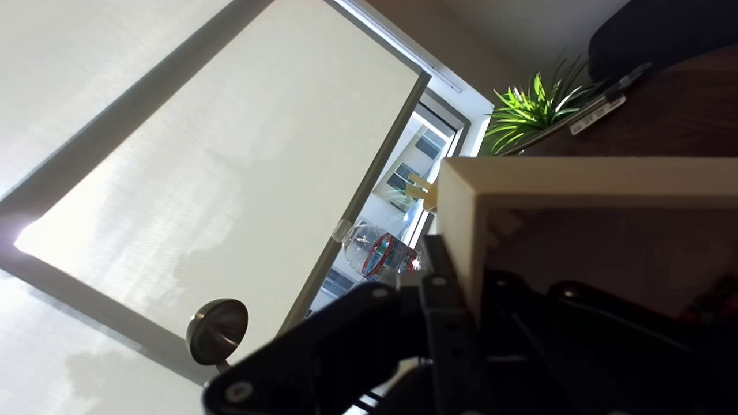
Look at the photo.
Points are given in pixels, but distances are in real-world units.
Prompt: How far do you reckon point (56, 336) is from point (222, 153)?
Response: Roughly 0.588 metres

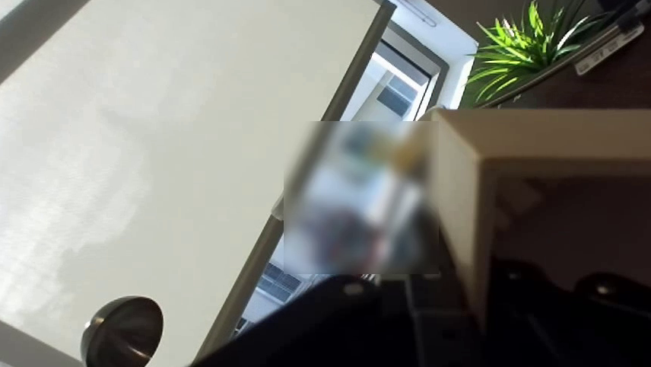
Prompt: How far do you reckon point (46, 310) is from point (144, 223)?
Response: Roughly 0.240 metres

